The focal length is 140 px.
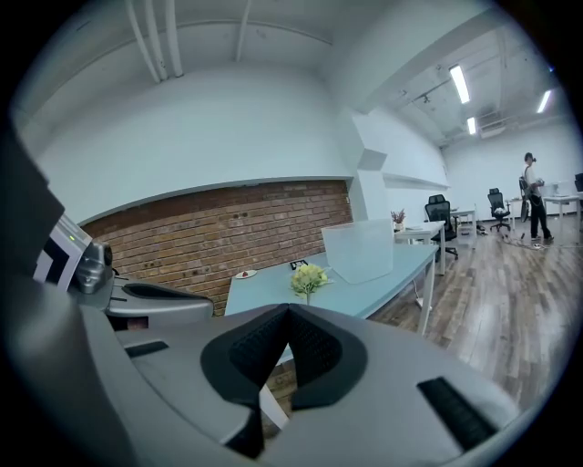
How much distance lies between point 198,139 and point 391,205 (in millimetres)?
2270

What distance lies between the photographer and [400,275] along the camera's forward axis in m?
0.473

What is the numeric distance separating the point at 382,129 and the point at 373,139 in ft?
3.116

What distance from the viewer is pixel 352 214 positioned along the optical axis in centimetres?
134.2

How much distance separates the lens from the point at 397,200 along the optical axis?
1715 millimetres

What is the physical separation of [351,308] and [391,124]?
291.3cm

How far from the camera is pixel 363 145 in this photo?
1020 millimetres

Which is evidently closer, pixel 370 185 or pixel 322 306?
pixel 322 306

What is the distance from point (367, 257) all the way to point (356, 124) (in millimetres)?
1282

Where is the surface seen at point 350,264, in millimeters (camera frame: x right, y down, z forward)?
(231, 123, 499)

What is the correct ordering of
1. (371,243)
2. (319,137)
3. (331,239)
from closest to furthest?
(371,243), (331,239), (319,137)

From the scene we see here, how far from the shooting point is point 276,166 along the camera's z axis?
3.162 feet

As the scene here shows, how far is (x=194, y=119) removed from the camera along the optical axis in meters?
0.750

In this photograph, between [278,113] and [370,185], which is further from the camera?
[370,185]

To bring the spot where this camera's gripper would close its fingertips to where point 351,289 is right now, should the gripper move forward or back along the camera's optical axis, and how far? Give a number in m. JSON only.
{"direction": "forward", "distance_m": 0.368}

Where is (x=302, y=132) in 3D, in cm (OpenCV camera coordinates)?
(10.9, -89.2, 105.8)

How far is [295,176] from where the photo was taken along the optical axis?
1014mm

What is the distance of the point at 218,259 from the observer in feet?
3.017

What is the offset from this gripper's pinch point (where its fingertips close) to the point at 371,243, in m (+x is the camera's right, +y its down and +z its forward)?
(0.322, -0.014, 0.385)

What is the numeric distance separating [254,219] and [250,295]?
58.8 centimetres

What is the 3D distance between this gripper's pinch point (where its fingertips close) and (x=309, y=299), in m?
0.414

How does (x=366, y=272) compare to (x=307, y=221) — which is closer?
(x=366, y=272)

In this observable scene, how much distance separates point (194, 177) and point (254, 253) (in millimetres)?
683

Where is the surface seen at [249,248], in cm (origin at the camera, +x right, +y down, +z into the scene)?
(-31.1, 11.6, 99.9)

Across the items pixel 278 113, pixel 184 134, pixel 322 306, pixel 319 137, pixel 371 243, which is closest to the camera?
pixel 322 306

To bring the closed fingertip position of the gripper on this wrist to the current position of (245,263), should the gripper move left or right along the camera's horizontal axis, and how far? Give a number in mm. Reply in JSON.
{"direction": "left", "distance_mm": 330}

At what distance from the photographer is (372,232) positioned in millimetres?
488
